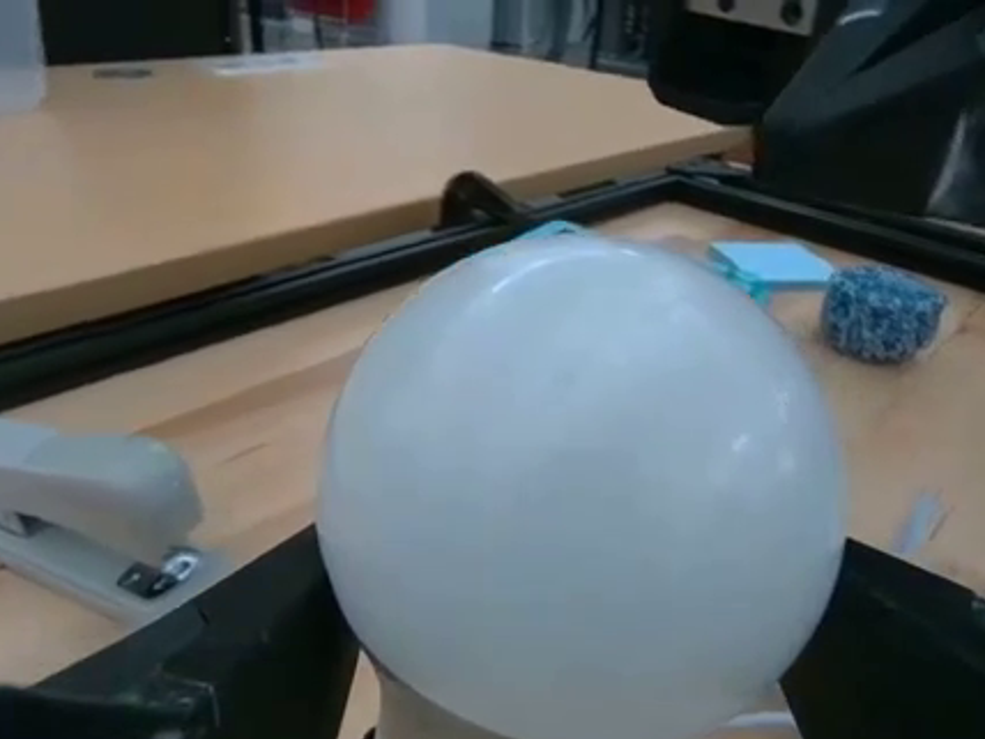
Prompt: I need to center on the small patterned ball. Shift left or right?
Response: right

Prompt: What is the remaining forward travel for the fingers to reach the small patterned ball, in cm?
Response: 30.0cm

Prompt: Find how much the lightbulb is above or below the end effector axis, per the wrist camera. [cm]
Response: 2.7cm up

